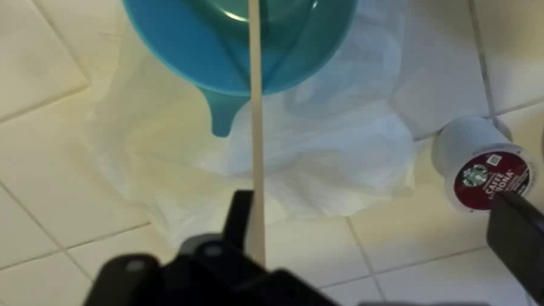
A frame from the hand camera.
Work out how far point (391, 83) is from point (475, 177). I need it in millimetres.

72

How far back from the lens is point (62, 186), in millimetres?

324

Quick one: depth of the chopstick, in millimetres?

195

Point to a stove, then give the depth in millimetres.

Not visible.

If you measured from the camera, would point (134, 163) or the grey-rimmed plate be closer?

Grey-rimmed plate not found.

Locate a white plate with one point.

Not found.

